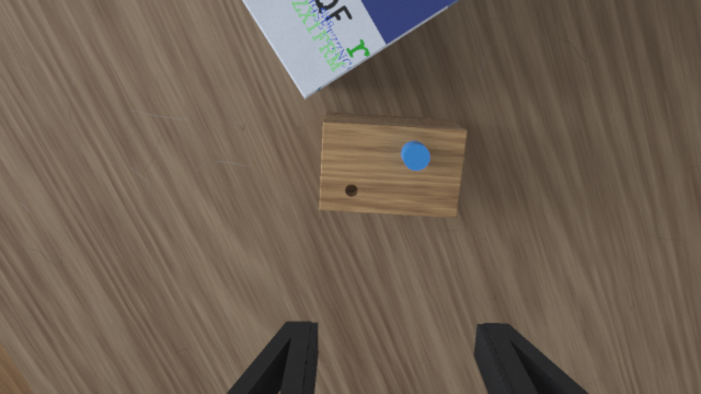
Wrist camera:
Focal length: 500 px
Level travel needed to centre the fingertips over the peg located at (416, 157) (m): 0.024
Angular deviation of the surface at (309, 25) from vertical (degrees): 90
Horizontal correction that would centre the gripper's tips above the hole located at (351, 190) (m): 0.012
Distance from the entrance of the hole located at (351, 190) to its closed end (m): 0.007
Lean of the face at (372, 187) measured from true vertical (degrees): 90
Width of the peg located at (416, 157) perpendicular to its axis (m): 0.012
